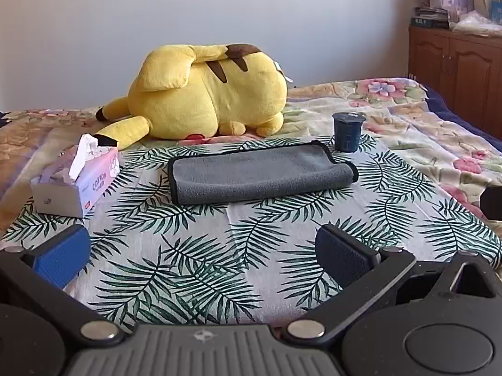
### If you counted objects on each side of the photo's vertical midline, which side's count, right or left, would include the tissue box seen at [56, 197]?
left

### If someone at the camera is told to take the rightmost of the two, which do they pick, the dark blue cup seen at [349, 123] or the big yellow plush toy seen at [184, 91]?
the dark blue cup

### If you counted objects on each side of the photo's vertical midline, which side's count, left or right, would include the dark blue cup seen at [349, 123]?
right

